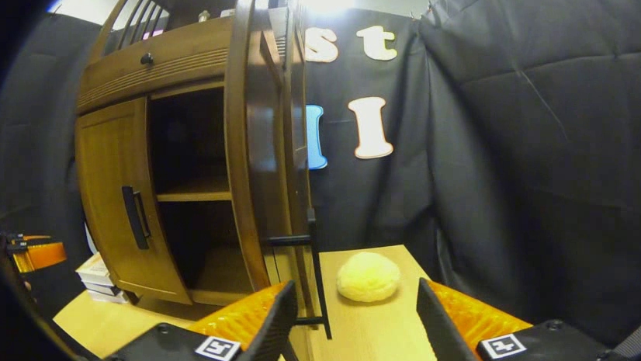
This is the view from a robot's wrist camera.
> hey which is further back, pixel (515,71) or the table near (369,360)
pixel (515,71)
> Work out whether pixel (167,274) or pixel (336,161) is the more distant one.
My answer is pixel (336,161).
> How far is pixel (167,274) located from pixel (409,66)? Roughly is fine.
~60in
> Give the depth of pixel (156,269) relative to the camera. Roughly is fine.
It's about 18in away.
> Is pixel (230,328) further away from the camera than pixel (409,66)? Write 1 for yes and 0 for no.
0
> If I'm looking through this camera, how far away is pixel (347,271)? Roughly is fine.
I'd say 26in.
